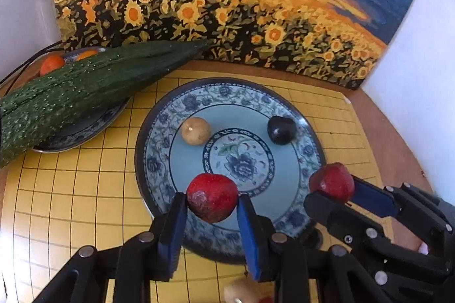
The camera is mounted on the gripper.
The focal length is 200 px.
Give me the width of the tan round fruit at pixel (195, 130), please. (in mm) 24 mm
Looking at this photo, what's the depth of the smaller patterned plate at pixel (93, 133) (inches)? 5.9 in
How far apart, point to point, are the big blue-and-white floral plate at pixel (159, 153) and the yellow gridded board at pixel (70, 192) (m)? 0.088 m
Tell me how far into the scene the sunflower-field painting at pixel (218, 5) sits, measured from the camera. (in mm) 183 mm
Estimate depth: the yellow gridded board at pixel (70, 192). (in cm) 13.9 cm
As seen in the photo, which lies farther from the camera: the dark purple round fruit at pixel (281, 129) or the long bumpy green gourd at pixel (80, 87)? the dark purple round fruit
